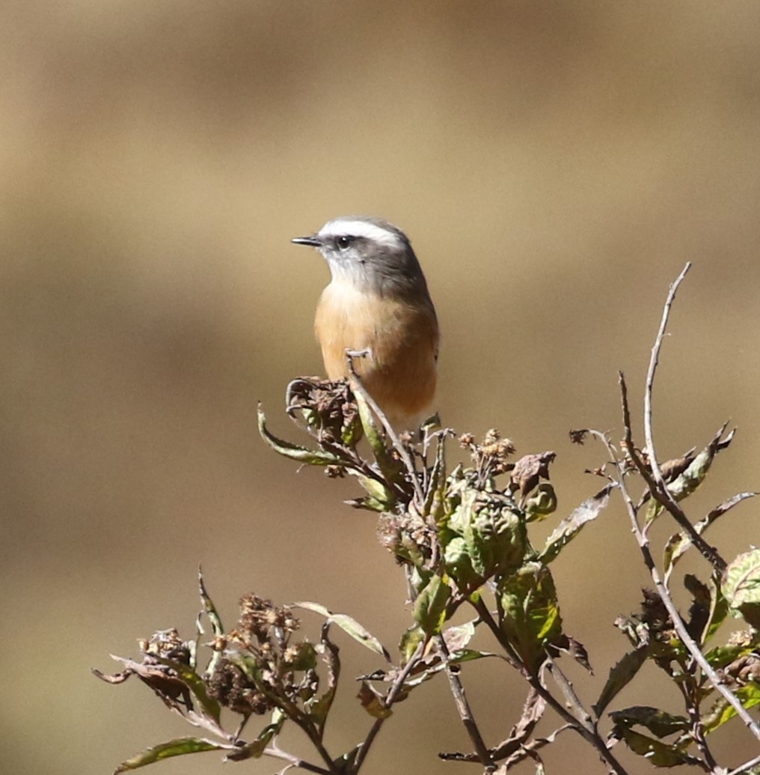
1. How wide does the green leaf at (529, 612) measure?
1.7 cm
2. Along the viewing direction, how far away is the thin twig at (649, 440)?
A) 126.3 cm
B) 51.2 cm
C) 80.4 cm
B)
3. Width across the curled leaf at (348, 627), please.
0.5 cm
4. Give the depth of the green leaf at (529, 612) relative to the camera.
A) 26.4 cm
B) 50.5 cm
C) 96.8 cm
B)
5. Checking: how far is the curled leaf at (348, 627) from my camera right now?
A) 52.2 cm
B) 35.8 cm
C) 24.6 cm
D) 76.1 cm
A)
